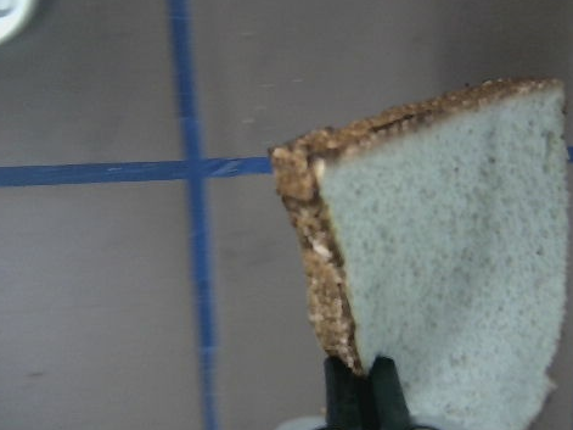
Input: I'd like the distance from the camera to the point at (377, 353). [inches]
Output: About 5.9 in
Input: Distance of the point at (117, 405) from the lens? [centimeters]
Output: About 32.9 cm
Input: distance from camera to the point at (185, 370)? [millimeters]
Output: About 329 mm
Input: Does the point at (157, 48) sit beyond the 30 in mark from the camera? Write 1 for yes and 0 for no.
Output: 0
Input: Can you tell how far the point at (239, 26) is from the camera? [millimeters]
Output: About 286 mm
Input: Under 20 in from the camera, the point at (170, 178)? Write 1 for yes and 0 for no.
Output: 1
